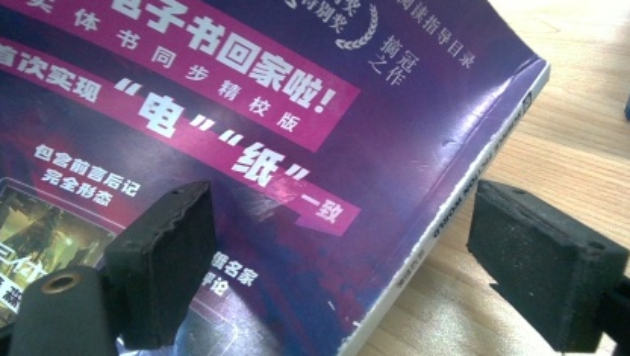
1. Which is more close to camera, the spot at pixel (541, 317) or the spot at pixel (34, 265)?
The spot at pixel (541, 317), it seems.
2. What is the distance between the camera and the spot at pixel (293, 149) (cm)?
It's roughly 10.0 cm from the lens.
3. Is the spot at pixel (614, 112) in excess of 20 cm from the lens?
no
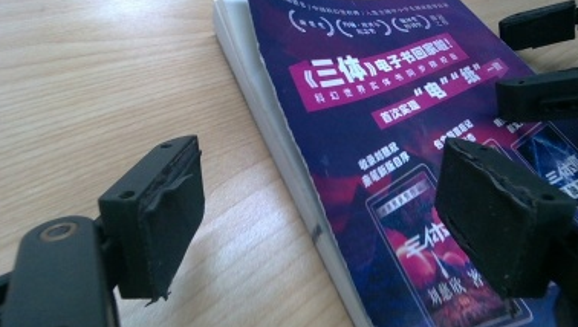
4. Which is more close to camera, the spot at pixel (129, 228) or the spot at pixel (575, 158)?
The spot at pixel (129, 228), it seems.
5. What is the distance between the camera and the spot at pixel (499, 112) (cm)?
It's roughly 17.5 cm from the lens.
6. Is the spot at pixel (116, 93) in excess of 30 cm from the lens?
no
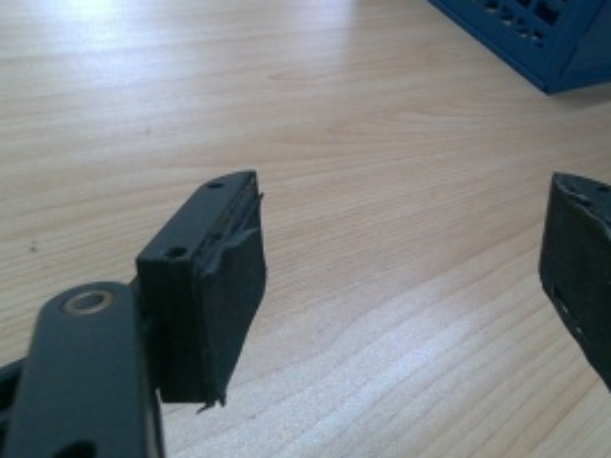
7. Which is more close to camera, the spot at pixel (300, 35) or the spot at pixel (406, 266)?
The spot at pixel (406, 266), it seems.
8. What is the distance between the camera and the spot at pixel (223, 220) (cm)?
It's roughly 8.9 cm from the lens.
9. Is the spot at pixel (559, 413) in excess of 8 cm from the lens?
yes
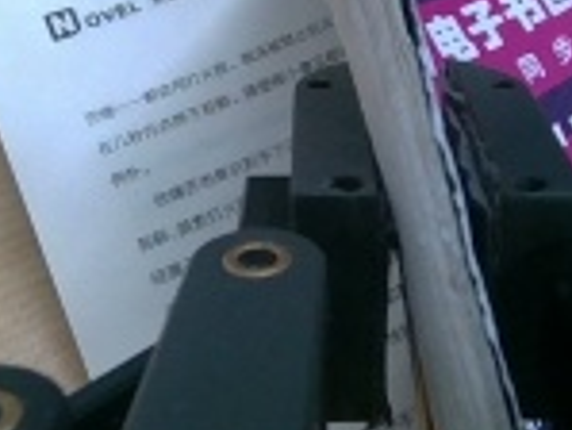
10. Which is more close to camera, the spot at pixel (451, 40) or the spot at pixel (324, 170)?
The spot at pixel (324, 170), it seems.
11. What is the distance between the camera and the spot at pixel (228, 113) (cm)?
It's roughly 18.0 cm from the lens.
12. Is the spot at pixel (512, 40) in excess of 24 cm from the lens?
no
